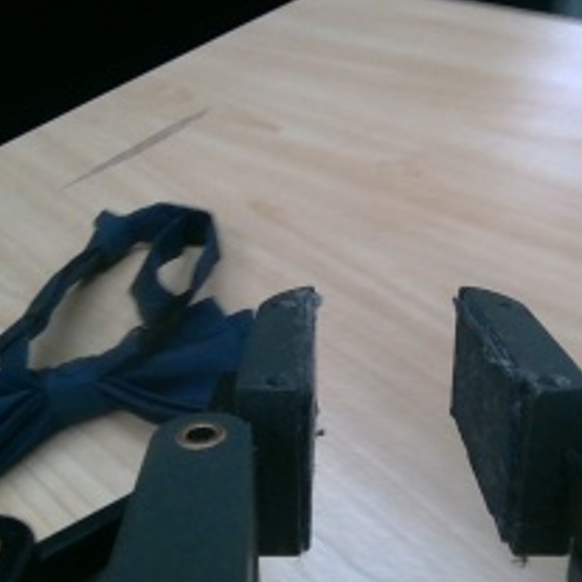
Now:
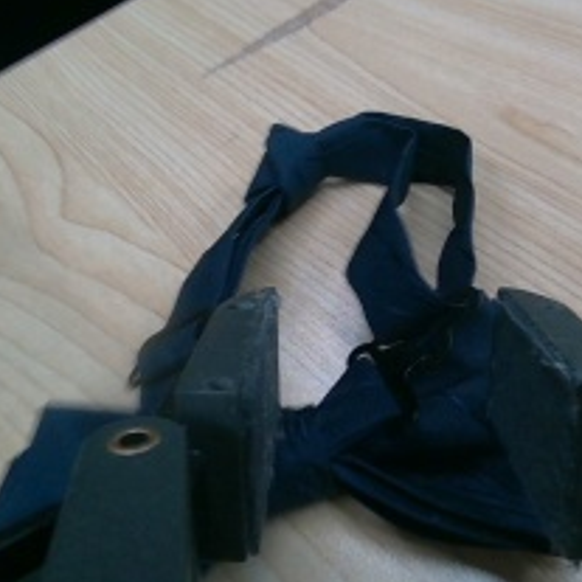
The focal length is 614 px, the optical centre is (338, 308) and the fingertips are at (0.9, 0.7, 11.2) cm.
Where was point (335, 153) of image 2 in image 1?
[140, 228]
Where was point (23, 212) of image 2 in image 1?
out of view
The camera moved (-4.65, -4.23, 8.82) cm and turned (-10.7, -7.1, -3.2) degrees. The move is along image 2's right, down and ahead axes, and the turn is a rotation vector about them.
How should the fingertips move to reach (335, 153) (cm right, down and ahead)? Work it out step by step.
Same point in image 1: (140, 228)
Lens distortion: small
With the camera's turn undone = (140, 228) rotated by (10.7, 7.1, 3.2) degrees = (223, 102)
Shift in x = 223 - 335 = -112 px
Pixels from centre = 223 - 338 = -115 px
Depth = (focal length * move right - pixels from centre * move ahead) / shift = (614 * (-4.65) - (-115) * 8.82) / (-112) = (-2855.1 - (-1014.3)) / (-112) = -1840.8 / (-112) = 16.4 cm
Right of the camera = (x - centre x) * depth / focal length = (335 - 338) * 16.4 / 614 = -0.1 cm
Down from the camera = (y - centre y) * depth / focal length = (153 - 308) * 16.4 / 614 = -4.1 cm
Offset = (right, down, depth) - fingertips = (-0.1, -4.1, 16.4) - (0.9, 0.7, 11.2) = (-1.0, -4.8, 5.2) cm
Is that point where the fingertips would close? no
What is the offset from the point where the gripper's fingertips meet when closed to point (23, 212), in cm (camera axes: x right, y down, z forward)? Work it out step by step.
Same point in image 1: out of view, so can't triangulate
Depth ≈ 18.0 cm
Right of the camera = (x - centre x) * depth / focal length = (23 - 338) * 18.0 / 614 = -9.2 cm
Down from the camera = (y - centre y) * depth / focal length = (212 - 308) * 18.0 / 614 = -2.8 cm
Offset = (right, down, depth) - fingertips = (-9.2, -2.8, 18.0) - (0.9, 0.7, 11.2) = (-10.1, -3.5, 6.8) cm
Is that point where the fingertips would close? no
